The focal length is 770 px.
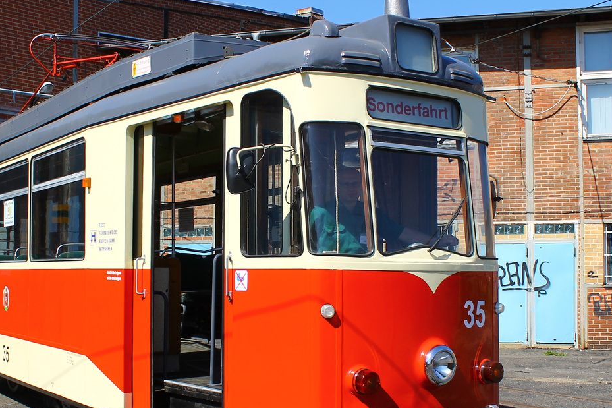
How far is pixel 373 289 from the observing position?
4.59m

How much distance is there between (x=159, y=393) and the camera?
5609 mm

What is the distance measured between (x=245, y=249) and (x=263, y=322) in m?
0.49

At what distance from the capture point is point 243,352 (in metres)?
4.86

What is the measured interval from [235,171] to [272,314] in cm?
91

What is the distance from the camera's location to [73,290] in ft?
20.9

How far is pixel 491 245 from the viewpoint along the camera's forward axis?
526cm

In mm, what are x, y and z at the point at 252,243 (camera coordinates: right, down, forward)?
(-343, 254, 4885)

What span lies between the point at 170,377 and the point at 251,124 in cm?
220

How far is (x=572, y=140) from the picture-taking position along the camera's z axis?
16.1m

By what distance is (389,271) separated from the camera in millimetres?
4652

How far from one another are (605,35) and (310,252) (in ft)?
45.4

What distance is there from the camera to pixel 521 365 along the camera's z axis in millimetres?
12825

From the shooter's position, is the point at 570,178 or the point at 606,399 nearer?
the point at 606,399

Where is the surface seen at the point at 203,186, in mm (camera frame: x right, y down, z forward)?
(-945, -157, 7055)

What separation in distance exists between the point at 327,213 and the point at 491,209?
140 centimetres

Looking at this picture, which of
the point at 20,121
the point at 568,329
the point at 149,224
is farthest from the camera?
the point at 568,329

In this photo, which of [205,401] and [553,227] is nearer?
[205,401]

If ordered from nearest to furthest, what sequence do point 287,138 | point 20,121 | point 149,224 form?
point 287,138 → point 149,224 → point 20,121

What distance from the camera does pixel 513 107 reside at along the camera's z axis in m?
16.5

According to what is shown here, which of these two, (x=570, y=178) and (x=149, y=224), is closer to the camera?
(x=149, y=224)

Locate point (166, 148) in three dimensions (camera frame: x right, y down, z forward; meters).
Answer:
(-1.16, -0.46, 6.36)

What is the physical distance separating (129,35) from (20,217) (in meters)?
13.2
